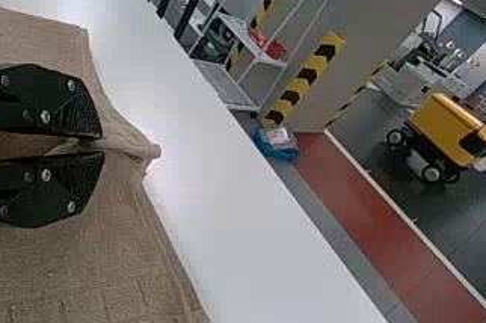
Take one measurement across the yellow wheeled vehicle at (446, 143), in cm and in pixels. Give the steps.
True span ≈ 73.7 cm
Edge pixels: (418, 109), (468, 168)
Span in the image = √((468 − 418)² + (168 − 109)²) = 77 px
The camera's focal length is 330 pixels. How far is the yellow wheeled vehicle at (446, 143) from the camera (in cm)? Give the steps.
Depth = focal length × true span ÷ span in the image = 330 × 73.7 ÷ 77 = 315.9 cm
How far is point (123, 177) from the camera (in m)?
0.290
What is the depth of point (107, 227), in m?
0.261
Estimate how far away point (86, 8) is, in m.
0.567
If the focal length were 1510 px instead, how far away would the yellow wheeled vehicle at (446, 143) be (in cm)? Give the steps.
Depth = focal length × true span ÷ span in the image = 1510 × 73.7 ÷ 77 = 1445.3 cm
